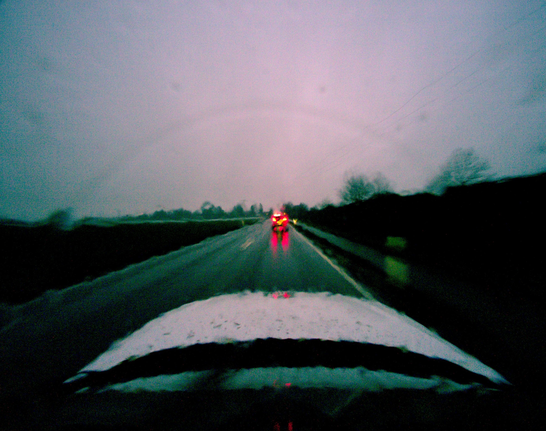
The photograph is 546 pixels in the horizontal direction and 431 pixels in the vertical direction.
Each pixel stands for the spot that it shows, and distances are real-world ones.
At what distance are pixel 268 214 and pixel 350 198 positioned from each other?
1176cm

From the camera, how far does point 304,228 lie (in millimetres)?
22668

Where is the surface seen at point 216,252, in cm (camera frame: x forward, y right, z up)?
(886, -262, -165)

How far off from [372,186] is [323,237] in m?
22.7

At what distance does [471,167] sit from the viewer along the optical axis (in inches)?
1048

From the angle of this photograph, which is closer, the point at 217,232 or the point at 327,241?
the point at 327,241

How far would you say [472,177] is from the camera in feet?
87.4

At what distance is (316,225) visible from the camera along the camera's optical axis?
31920 millimetres

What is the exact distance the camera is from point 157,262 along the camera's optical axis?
7672 mm

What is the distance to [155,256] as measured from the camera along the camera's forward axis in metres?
9.32

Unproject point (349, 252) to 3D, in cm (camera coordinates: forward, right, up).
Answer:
(859, 305, -157)

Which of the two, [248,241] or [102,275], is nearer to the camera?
[102,275]

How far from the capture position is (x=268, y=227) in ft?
70.9

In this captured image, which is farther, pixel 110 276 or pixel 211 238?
pixel 211 238

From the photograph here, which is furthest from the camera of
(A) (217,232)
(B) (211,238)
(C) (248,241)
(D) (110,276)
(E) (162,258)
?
(A) (217,232)

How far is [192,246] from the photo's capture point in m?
12.0

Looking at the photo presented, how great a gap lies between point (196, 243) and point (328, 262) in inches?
357

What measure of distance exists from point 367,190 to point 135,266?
30.5 metres

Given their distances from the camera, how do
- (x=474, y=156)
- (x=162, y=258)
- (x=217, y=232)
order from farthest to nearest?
(x=474, y=156) > (x=217, y=232) > (x=162, y=258)

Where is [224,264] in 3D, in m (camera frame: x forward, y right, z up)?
(6.57, -1.69, -1.60)

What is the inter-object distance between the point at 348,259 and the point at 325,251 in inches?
52.0

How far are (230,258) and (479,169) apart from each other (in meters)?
34.4

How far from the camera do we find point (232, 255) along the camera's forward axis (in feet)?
26.0
